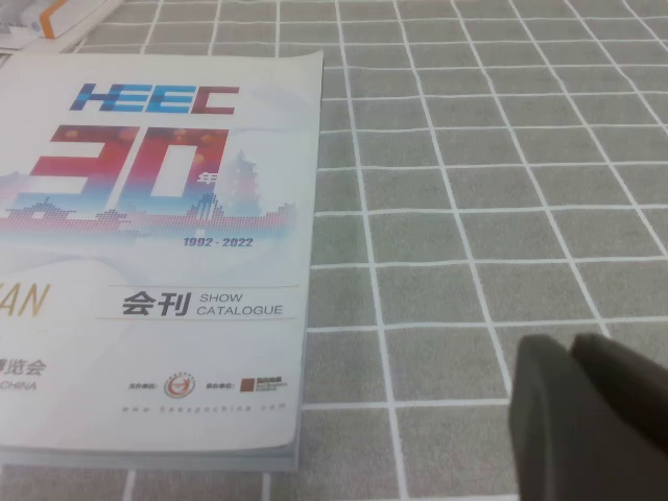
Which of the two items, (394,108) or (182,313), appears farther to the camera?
(394,108)

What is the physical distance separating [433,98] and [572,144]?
3.69 inches

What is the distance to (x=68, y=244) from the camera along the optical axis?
305 mm

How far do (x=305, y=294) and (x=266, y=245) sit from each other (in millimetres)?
37

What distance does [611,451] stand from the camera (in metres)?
0.075

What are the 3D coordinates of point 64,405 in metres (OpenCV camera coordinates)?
(-0.100, 0.057, 0.243)

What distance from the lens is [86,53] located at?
467 millimetres

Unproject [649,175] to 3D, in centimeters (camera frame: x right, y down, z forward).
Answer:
(18.3, -4.6, 35.9)

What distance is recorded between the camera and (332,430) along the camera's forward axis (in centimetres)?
24.3

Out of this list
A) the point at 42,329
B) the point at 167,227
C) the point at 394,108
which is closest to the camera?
the point at 42,329

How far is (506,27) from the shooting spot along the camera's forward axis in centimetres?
49.4

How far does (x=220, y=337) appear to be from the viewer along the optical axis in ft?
0.873

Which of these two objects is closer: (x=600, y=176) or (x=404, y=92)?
(x=600, y=176)

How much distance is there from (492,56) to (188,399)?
0.342 m

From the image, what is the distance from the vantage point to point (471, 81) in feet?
1.426

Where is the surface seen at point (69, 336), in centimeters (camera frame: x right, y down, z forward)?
(-10.7, 3.3, 26.6)

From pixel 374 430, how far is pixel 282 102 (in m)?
0.232

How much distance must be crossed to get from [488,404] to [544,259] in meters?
0.092

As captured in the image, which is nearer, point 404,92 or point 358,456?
point 358,456

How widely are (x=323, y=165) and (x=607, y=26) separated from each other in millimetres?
285

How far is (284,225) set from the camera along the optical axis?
317 millimetres

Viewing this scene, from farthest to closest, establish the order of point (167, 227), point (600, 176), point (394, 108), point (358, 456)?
point (394, 108) → point (600, 176) → point (167, 227) → point (358, 456)

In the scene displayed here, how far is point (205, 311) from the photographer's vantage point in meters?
0.276
